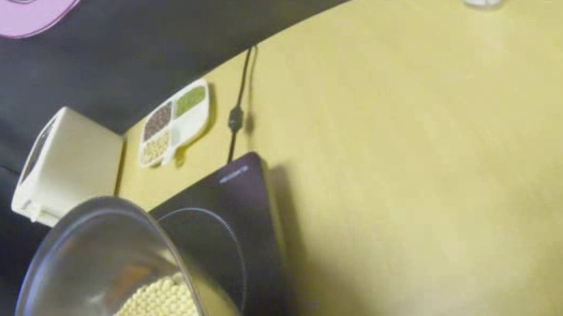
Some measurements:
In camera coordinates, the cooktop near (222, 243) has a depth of 0.31 m.
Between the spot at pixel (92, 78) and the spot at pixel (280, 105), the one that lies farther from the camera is the spot at pixel (92, 78).
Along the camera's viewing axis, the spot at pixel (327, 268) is 0.30 m out.
